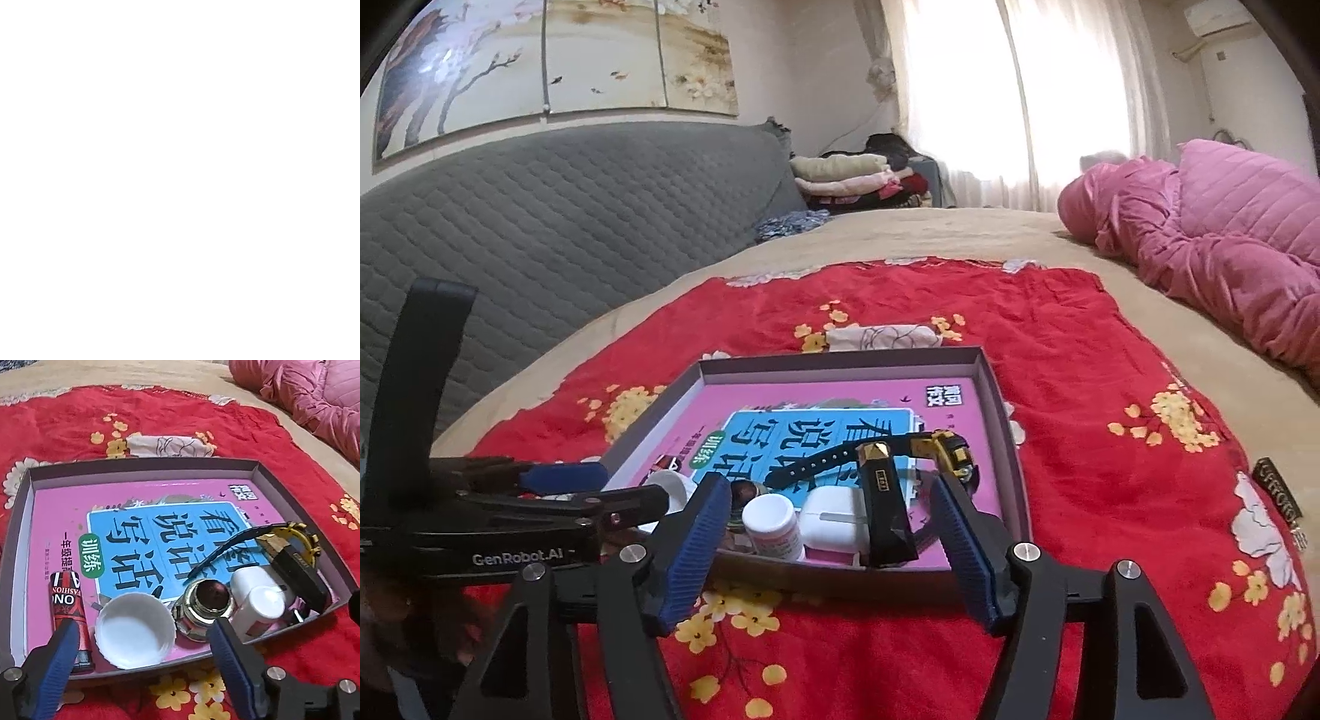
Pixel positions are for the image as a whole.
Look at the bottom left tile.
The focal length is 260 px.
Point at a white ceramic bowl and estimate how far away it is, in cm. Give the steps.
Position in the image: (135, 631)
Edges: (94, 637), (174, 623)
Size in the image = sqrt((174 - 94)^2 + (637 - 623)^2) = 81 px
Physical size ≈ 5.1 cm
Distance from the camera = focal length * physical size / size in the image = 260 * 5.1 / 81 = 16.4 cm
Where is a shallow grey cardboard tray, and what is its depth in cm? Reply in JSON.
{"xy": [18, 530], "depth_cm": 21.6}
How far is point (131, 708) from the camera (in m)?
0.154
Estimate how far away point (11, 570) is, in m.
0.186
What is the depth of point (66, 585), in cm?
18.9
